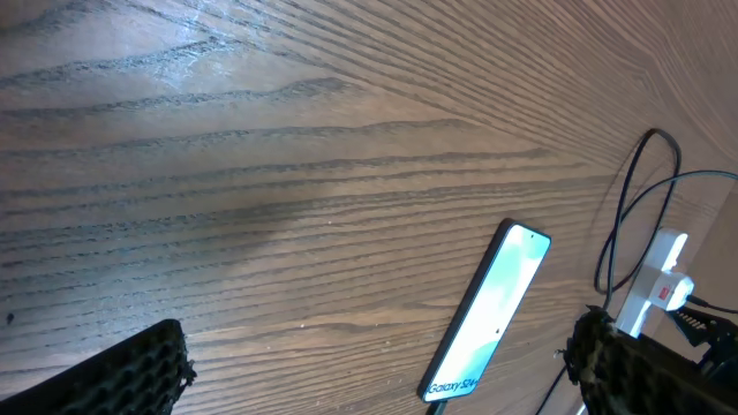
the phone depth estimate: 282 mm
side shift to align with the phone: right: 113 mm
